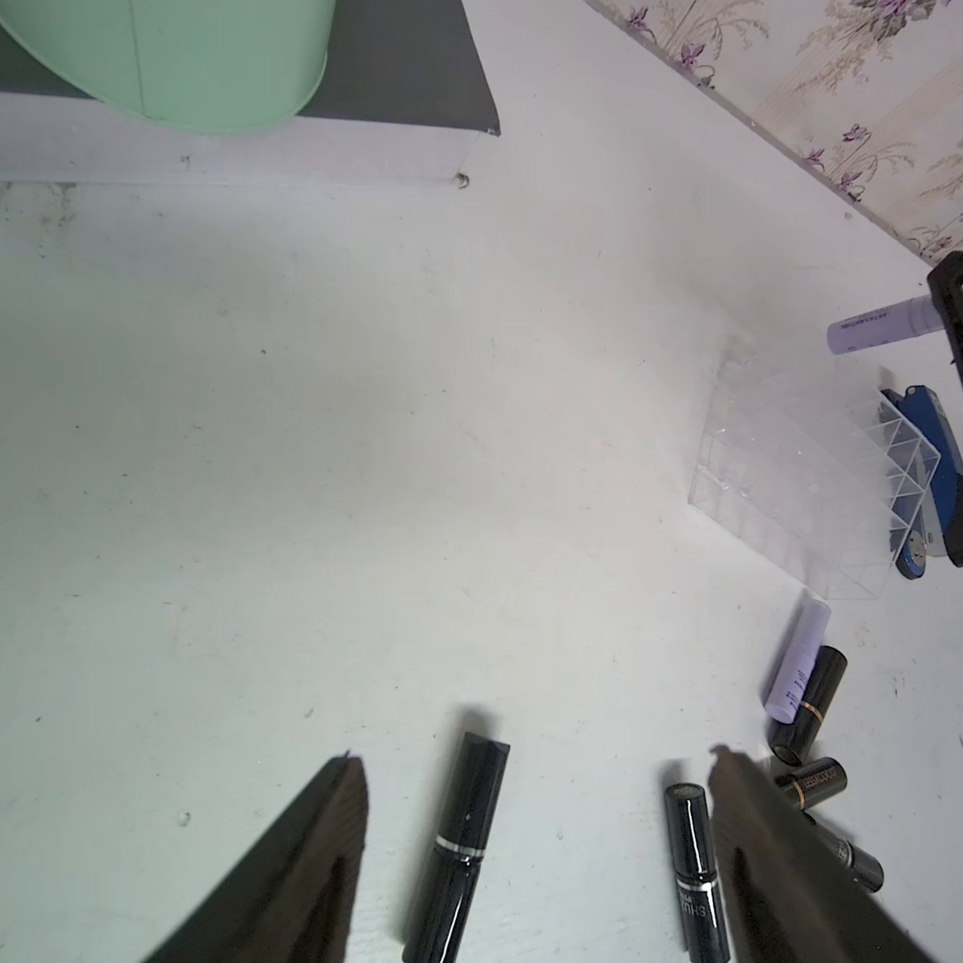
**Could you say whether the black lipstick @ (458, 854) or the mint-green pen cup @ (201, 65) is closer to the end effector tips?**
the black lipstick

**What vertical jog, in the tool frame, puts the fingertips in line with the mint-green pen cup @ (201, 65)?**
118 mm up

